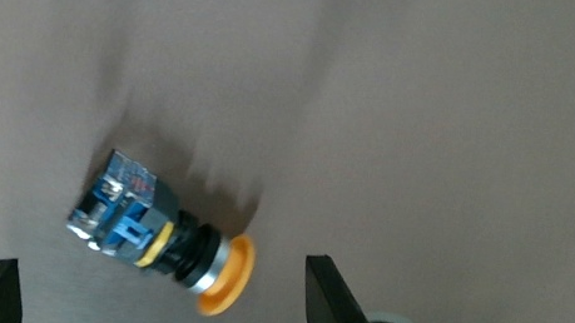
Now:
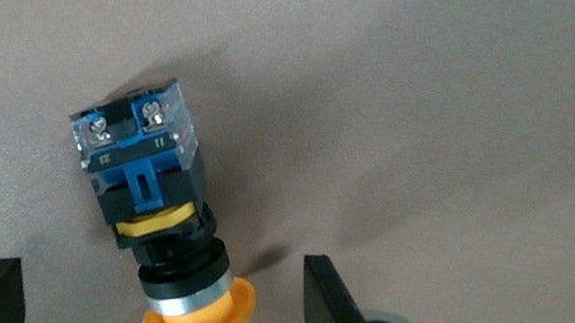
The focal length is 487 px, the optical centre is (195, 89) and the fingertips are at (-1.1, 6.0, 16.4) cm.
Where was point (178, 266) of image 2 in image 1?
[191, 257]
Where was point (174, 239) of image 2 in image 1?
[173, 249]
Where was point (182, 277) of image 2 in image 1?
[197, 262]
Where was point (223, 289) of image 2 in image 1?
[226, 253]
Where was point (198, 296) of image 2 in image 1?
[214, 266]
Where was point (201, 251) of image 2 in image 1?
[197, 240]
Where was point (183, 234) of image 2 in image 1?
[176, 241]
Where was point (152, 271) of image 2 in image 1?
[180, 270]
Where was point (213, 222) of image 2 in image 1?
[193, 218]
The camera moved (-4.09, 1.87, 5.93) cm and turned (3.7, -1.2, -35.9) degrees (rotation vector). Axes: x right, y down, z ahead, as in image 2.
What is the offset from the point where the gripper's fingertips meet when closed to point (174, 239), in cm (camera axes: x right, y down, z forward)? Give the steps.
Same point in image 1: (173, 249)
Lens distortion: small
Corrected for the turn = (173, 249) rotated by (-3.7, 1.2, 35.9) degrees = (81, 241)
Parallax in x = 81 − 174 = -93 px
Pixels from centre = 81 − 195 = -114 px
Depth = (focal length × move right − pixels from centre × move ahead) / parallax = (487 × (-4.09) − (-114) × 5.93) / (-93) = (-1991.83 − (-676.02)) / (-93) = -1315.81 / (-93) = 14.1 cm
Right of the camera = (x − centre x) × depth / focal length = (174 − 195) × 14.1 / 487 = -0.6 cm
Down from the camera = (y − centre y) × depth / focal length = (239 − 89) × 14.1 / 487 = 4.3 cm
Offset = (right, down, depth) − fingertips = (-0.6, 4.3, 14.1) − (-1.1, 6.0, 16.4) = (0.5, -1.7, -2.3) cm
Between the fingers? no
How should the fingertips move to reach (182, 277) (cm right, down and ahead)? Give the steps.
Same point in image 1: (197, 262)
Lens distortion: small
Corrected for the turn = (197, 262) rotated by (-3.7, 1.2, 35.9) degrees = (93, 266)
Parallax in x = 93 − 182 = -89 px
Pixels from centre = 93 − 195 = -102 px
Depth = (focal length × move right − pixels from centre × move ahead) / parallax = (487 × (-4.09) − (-102) × 5.93) / (-89) = (-1991.83 − (-604.86)) / (-89) = -1386.97 / (-89) = 15.6 cm
Right of the camera = (x − centre x) × depth / focal length = (182 − 195) × 15.6 / 487 = -0.4 cm
Down from the camera = (y − centre y) × depth / focal length = (277 − 89) × 15.6 / 487 = 6.0 cm
Offset = (right, down, depth) − fingertips = (-0.4, 6.0, 15.6) − (-1.1, 6.0, 16.4) = (0.7, 0.0, -0.8) cm
Between the fingers? yes
